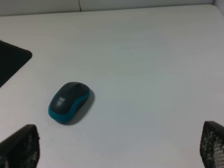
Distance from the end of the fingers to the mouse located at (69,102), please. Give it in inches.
11.5 in

